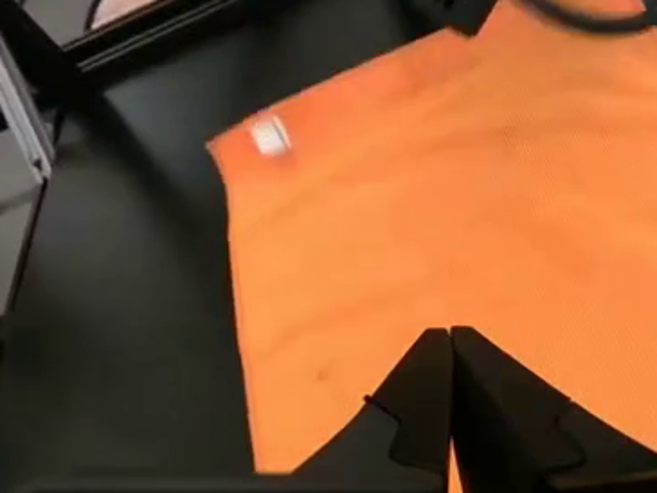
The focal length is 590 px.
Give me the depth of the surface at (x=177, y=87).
About 52.6 cm from the camera.
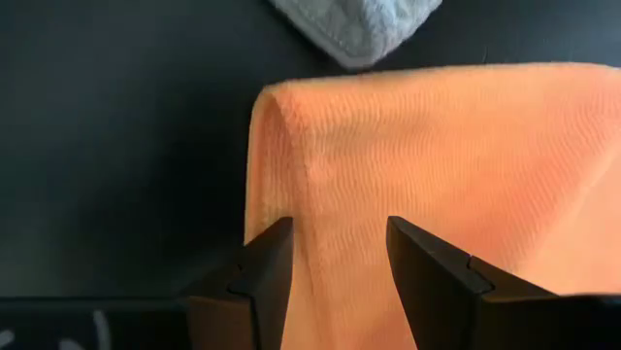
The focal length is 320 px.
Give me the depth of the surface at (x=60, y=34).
About 8.1 cm from the camera.
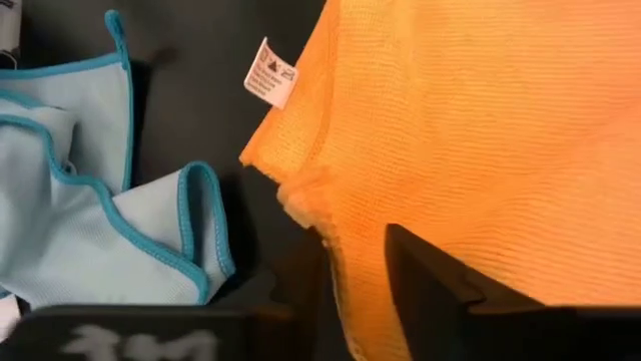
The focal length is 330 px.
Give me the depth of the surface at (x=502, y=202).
About 11.4 cm from the camera.
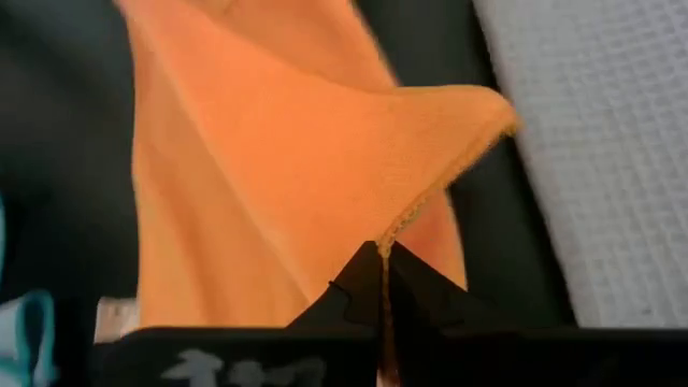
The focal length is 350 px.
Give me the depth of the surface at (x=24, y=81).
About 31.2 cm from the camera.
